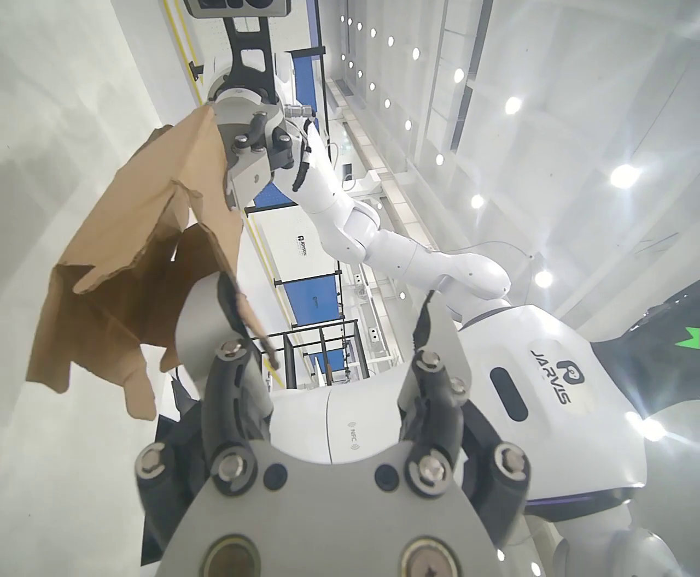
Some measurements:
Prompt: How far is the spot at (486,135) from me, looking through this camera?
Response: About 418.0 cm.

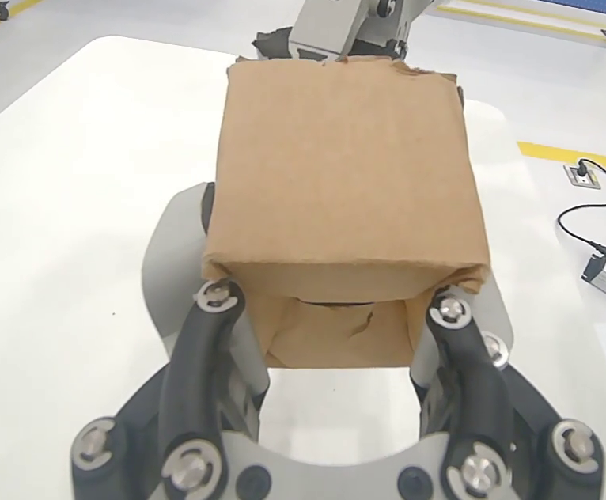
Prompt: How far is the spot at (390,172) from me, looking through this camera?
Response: About 10.1 cm.

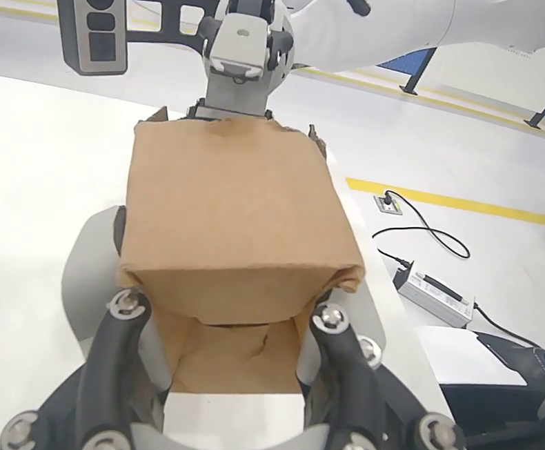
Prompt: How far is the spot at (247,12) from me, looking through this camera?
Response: About 16.2 cm.

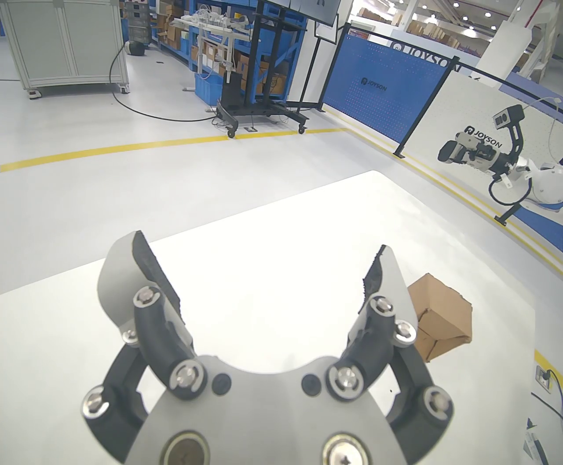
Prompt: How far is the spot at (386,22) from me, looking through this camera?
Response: About 345.5 cm.

